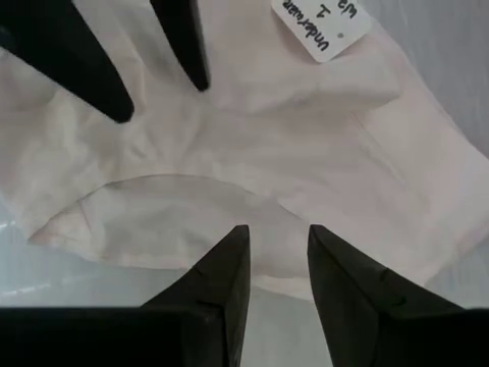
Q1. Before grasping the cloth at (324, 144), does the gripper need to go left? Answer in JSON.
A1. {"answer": false}

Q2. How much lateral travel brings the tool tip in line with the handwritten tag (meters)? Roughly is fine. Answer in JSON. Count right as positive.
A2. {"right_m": 0.03}

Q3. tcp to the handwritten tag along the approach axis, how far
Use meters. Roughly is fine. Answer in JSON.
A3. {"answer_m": 0.10}

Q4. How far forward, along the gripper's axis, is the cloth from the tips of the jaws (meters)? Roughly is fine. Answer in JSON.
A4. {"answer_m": 0.09}

